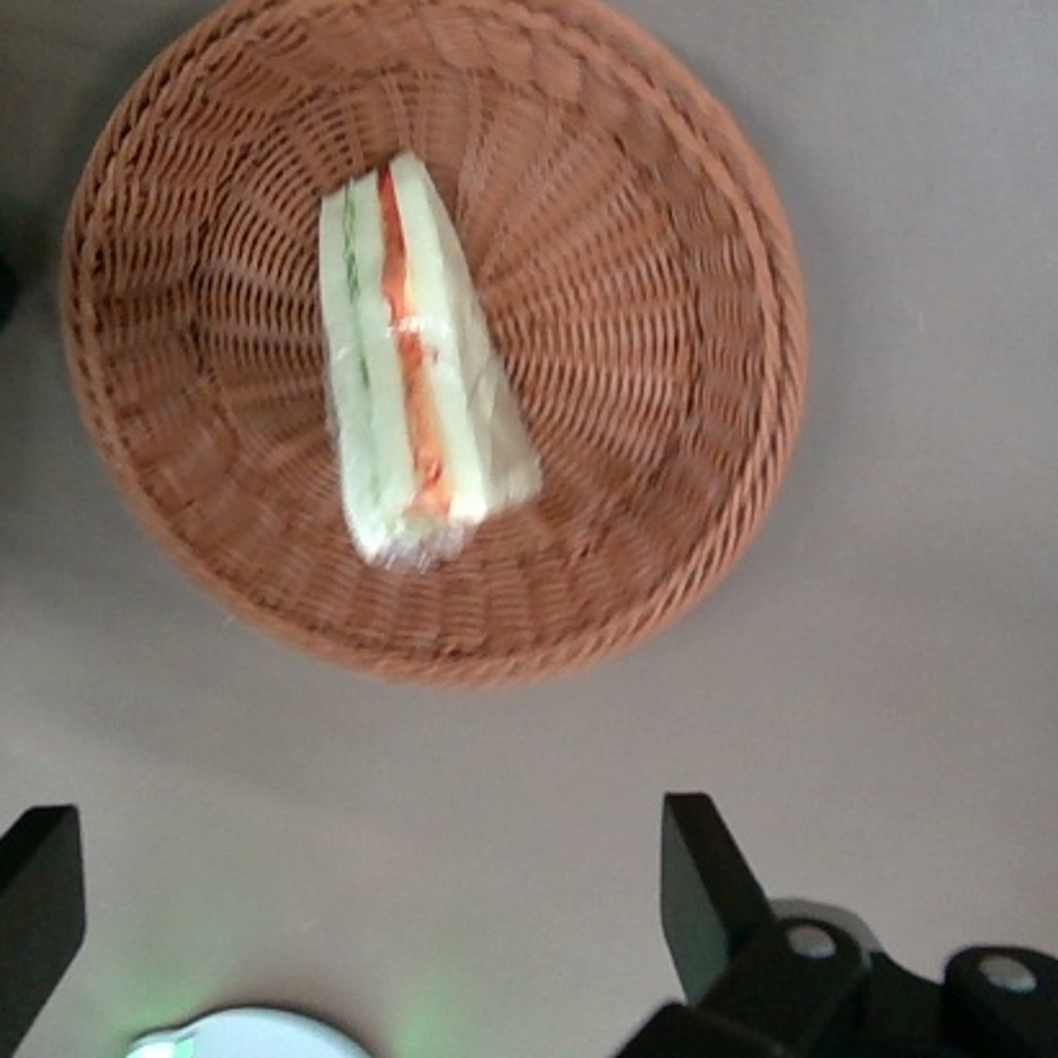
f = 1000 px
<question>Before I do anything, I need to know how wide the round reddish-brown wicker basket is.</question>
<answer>28.6 centimeters</answer>
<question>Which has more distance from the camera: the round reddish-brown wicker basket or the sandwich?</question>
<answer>the round reddish-brown wicker basket</answer>
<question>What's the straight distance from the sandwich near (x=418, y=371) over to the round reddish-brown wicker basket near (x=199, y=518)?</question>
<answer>15.4 centimeters</answer>
